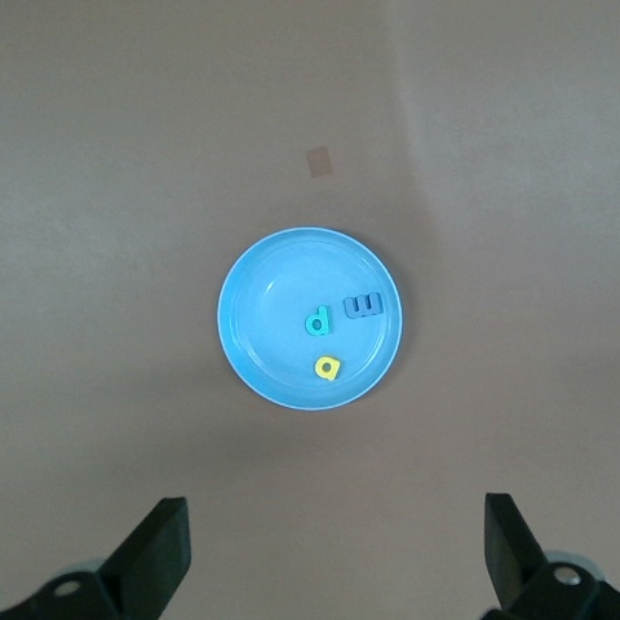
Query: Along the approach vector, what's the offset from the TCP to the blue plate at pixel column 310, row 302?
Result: 39.2 cm
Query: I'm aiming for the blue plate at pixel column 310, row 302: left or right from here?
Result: left
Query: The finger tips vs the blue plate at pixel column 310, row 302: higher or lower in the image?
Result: lower
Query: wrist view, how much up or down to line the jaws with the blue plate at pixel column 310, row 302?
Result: 4.2 cm up
